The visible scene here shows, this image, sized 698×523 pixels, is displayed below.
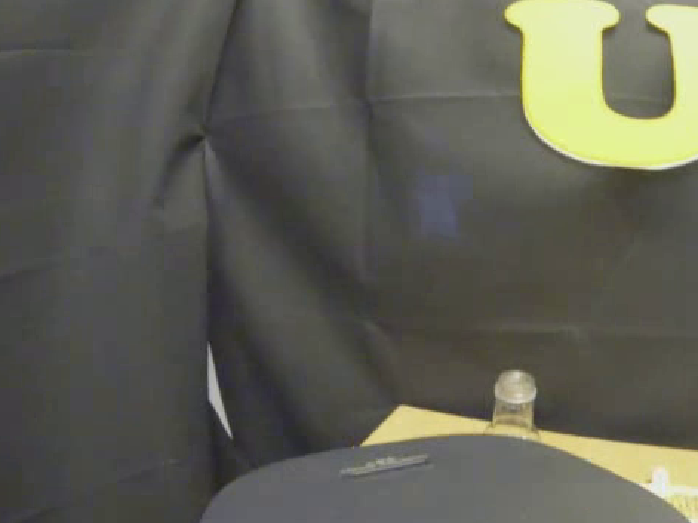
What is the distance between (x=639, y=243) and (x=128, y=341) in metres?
0.803

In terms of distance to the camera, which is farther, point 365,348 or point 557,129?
point 365,348

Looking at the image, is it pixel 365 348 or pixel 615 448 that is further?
pixel 365 348

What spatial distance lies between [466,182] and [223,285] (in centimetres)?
47.4

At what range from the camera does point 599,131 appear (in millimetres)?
585

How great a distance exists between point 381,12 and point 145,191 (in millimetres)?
500

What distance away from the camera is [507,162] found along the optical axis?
650mm

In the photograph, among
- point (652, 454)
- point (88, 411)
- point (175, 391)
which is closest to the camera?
point (652, 454)

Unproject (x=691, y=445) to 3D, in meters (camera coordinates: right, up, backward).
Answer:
(0.559, -0.336, -0.575)

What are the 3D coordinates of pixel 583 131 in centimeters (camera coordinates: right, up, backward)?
(31.5, 22.5, -59.5)

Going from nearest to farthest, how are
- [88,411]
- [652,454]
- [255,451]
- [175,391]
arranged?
[652,454] → [88,411] → [175,391] → [255,451]

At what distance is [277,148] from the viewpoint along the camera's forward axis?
80.6cm

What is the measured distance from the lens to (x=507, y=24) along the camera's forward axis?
61.9 cm

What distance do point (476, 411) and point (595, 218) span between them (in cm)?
41.6

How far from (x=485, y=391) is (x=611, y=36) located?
2.242 feet

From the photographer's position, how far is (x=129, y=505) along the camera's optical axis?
657 millimetres

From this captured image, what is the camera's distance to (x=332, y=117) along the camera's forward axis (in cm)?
75.8

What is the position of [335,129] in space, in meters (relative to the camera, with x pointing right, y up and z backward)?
(-0.032, 0.246, -0.758)

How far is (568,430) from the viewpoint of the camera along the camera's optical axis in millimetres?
674

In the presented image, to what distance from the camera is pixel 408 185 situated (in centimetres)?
72.4

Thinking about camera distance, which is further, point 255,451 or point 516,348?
point 255,451

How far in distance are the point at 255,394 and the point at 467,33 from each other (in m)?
0.827

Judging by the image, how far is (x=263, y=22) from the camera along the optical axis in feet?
2.580
